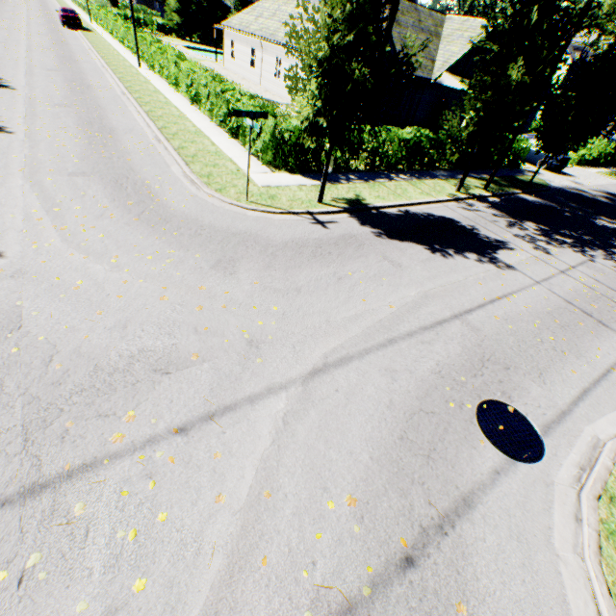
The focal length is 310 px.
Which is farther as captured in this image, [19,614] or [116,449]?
[116,449]

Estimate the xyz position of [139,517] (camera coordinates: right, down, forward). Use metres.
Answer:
(-1.90, 2.36, 3.46)

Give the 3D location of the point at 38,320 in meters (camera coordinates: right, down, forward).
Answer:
(-4.50, 0.22, 5.15)

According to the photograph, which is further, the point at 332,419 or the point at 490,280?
the point at 490,280

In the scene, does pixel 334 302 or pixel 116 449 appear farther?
pixel 334 302

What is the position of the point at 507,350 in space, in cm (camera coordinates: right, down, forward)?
(442, 95, 681)

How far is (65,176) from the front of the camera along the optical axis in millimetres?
9023

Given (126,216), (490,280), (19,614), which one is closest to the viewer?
(19,614)

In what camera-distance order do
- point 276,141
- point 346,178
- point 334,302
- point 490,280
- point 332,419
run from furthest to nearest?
point 346,178
point 276,141
point 490,280
point 334,302
point 332,419

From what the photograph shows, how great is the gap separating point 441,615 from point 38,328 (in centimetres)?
679

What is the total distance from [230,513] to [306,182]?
1115 cm

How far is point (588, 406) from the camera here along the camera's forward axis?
19.7 feet

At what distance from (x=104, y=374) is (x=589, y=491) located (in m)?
7.48

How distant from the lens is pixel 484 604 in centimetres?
344

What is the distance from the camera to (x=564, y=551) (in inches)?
157

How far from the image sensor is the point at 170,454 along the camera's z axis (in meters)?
4.00

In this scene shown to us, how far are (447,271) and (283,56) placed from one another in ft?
84.1

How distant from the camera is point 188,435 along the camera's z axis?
422cm

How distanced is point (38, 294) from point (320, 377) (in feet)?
17.4

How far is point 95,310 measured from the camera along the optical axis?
5.54 metres

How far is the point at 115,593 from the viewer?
3.00 meters

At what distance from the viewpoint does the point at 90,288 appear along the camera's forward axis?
5910mm

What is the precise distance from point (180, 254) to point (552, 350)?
891cm
